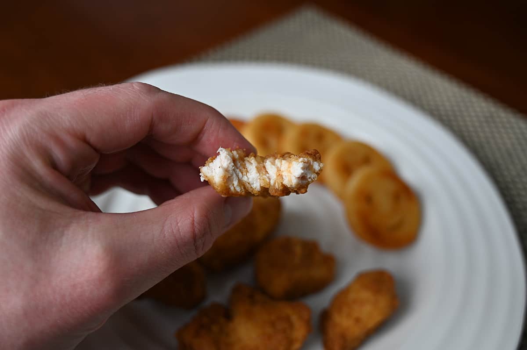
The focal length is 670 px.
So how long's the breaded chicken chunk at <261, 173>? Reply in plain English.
I make the breaded chicken chunk at <261, 173> about 3.8 centimeters.
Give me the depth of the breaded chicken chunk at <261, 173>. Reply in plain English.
About 21.2 centimeters from the camera.
